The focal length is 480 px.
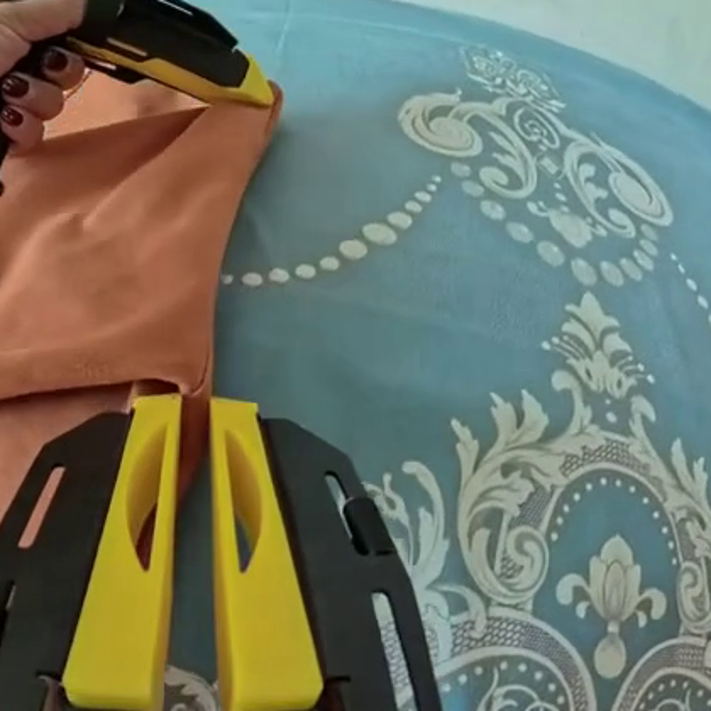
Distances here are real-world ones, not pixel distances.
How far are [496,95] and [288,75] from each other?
22.8 centimetres

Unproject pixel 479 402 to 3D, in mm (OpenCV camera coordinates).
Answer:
(70, 24, 268)

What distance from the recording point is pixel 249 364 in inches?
10.21

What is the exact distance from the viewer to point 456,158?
0.406m

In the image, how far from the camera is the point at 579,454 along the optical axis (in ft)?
0.857

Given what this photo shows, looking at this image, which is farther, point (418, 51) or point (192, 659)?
point (418, 51)

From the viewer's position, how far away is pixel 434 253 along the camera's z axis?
332 mm

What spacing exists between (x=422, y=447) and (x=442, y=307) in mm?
98

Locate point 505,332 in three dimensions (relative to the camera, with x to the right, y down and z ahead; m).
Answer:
(0.095, -0.016, 0.301)

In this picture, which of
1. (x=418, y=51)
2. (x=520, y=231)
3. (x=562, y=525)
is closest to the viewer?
(x=562, y=525)

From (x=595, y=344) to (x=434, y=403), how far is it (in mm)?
134

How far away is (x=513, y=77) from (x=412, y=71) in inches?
5.62

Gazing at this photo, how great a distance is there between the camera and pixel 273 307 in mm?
286

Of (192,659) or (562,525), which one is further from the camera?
(562,525)

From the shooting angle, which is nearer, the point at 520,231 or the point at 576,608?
the point at 576,608

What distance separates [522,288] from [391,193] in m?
0.119

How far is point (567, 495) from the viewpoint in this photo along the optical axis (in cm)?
24.7

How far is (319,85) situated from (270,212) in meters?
0.210

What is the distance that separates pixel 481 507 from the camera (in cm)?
23.4

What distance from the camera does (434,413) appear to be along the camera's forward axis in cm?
25.9

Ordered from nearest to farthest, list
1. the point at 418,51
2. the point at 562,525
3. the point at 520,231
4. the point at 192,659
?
1. the point at 192,659
2. the point at 562,525
3. the point at 520,231
4. the point at 418,51

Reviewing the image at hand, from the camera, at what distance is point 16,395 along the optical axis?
0.209 metres

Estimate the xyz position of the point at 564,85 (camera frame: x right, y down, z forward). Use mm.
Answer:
(292, -346, 562)
